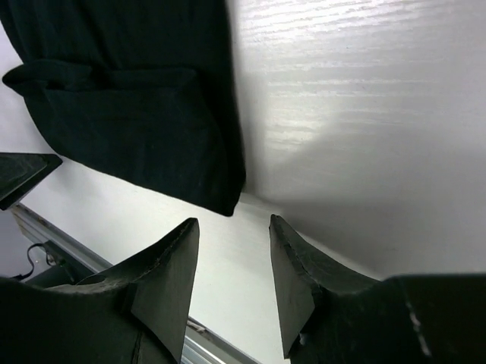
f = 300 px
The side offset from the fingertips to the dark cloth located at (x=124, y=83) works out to 6.5 cm left.
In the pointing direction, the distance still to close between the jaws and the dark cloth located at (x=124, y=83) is 7.6 cm.
